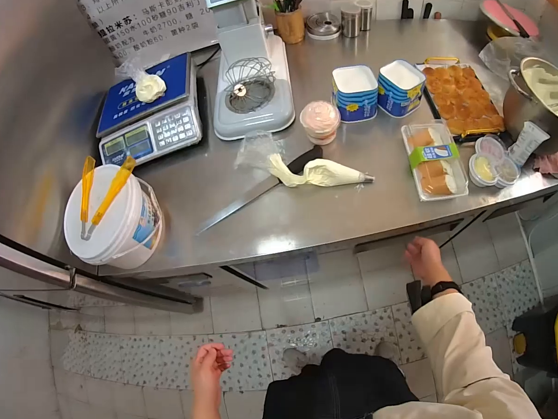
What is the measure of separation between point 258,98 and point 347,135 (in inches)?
10.67

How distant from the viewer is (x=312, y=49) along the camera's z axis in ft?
3.025

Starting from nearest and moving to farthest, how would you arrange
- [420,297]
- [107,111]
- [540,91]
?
[420,297] → [540,91] → [107,111]

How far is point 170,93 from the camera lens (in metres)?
0.706

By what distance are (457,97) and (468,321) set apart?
0.623m

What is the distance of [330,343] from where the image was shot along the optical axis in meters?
1.182

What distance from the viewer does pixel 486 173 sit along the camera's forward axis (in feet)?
1.784

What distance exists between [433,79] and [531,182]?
0.410 m

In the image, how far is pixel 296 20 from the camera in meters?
0.794

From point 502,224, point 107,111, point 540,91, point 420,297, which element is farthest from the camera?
point 502,224

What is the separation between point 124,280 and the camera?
0.743 metres

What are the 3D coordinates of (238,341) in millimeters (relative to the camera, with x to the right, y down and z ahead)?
(-198, 628, 1253)

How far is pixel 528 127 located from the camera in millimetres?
447

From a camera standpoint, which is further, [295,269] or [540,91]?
[295,269]

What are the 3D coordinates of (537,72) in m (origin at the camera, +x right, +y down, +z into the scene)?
(0.688, -0.362, 0.460)

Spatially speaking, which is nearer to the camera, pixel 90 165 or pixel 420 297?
pixel 420 297

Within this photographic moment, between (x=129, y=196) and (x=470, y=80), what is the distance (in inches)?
38.41

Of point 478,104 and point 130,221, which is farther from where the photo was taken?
point 478,104

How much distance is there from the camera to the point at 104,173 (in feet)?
1.947

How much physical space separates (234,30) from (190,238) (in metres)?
0.574

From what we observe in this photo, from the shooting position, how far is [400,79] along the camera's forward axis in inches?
23.77

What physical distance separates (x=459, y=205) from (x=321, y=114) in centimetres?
39.0

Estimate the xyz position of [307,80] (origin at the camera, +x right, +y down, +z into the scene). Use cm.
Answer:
(9.8, -47.4, 97.9)
